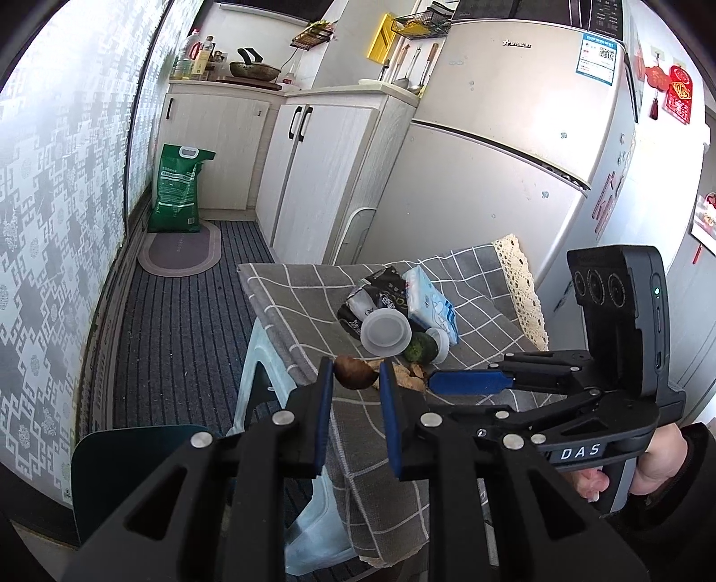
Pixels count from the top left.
What's the camera depth reading for the spot at (449, 305)? Reply in plain English. Answer: Depth: 11.2 inches.
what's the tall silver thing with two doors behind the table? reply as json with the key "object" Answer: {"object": "fridge"}
Q: distance between the brown shell @ (355, 373) and the table @ (286, 287)? Reply in plain English. Answer: It comes to 5.3 inches.
Find the distance between the spot at (218, 132) and the spot at (270, 186). Reply in plain English. Answer: 16.1 inches
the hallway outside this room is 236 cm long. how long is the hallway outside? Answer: the hallway is 236 cm long.
Measure how far the spot at (304, 209) and the spot at (302, 391) are from each other. Reply in plain English. Answer: Estimated: 31.0 inches.
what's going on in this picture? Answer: a hand-held gripper is holding a small brown object over a cluttered table with a checked cloth, in a narrow kitchen with a fridge and cabinets.
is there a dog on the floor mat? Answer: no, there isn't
